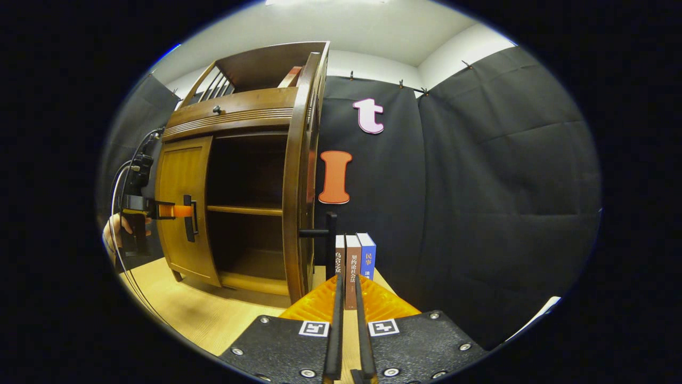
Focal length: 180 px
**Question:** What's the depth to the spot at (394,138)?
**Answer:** 94.8 centimeters.

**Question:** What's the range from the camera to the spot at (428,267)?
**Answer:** Estimated at 82.4 centimeters.

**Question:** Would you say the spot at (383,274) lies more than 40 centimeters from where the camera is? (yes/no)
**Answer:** Yes

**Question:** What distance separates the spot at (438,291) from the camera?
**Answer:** Roughly 69.4 centimeters.

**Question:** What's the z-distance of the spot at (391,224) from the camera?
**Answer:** Estimated at 92.9 centimeters.

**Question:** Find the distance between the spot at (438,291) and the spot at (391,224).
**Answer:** Close to 53.6 centimeters.

